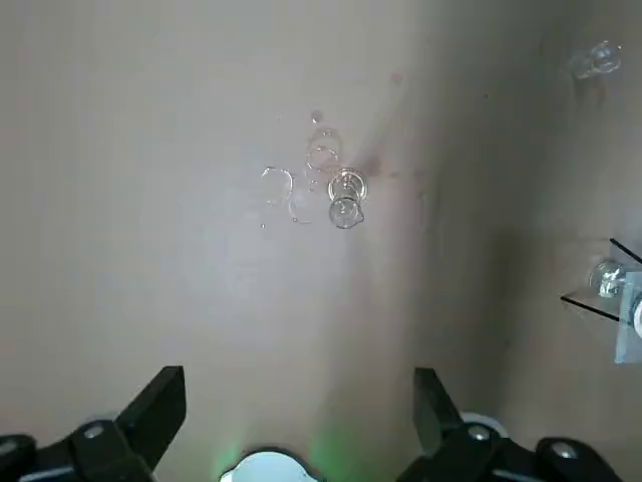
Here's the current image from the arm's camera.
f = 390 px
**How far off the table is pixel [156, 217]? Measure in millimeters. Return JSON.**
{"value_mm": 0}

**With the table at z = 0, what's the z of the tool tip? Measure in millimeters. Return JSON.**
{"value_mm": 459}

